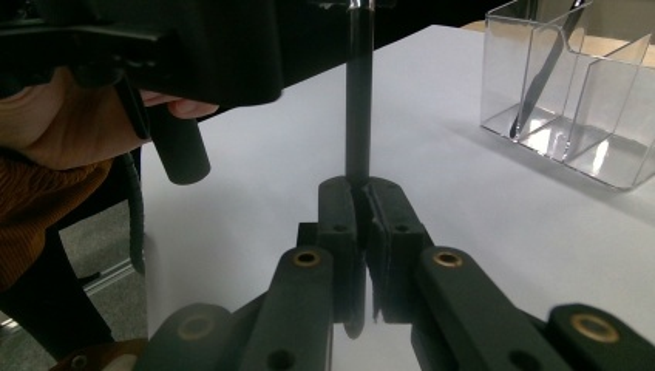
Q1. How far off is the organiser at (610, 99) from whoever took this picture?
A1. Its depth is about 7.9 inches.

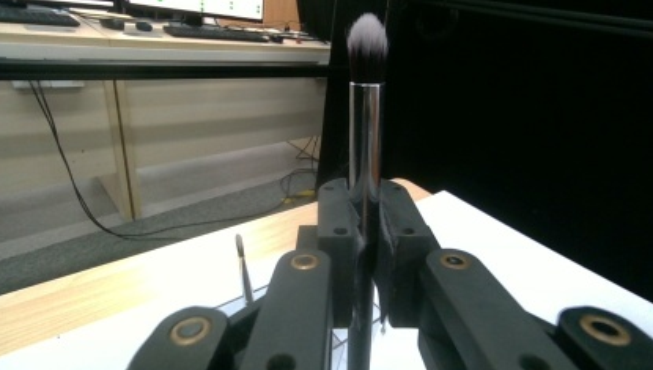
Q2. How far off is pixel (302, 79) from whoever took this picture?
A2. Its depth is about 67.9 inches.

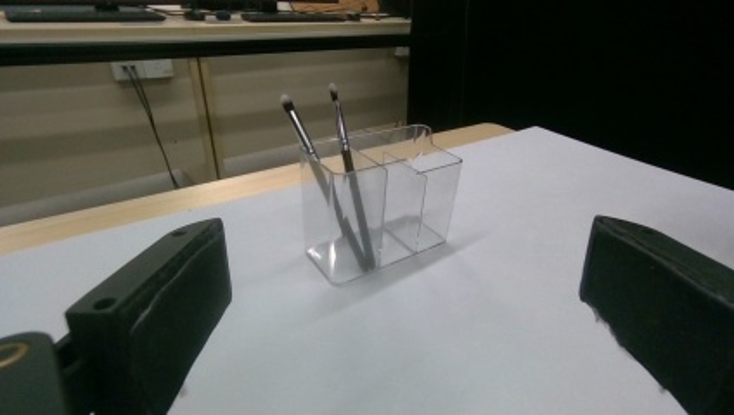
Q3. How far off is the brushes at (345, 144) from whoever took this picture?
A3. Its depth is about 12.0 inches.

